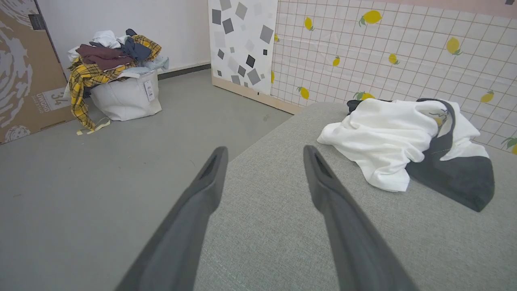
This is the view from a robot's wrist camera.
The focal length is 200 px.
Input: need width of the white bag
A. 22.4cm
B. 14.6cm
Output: A
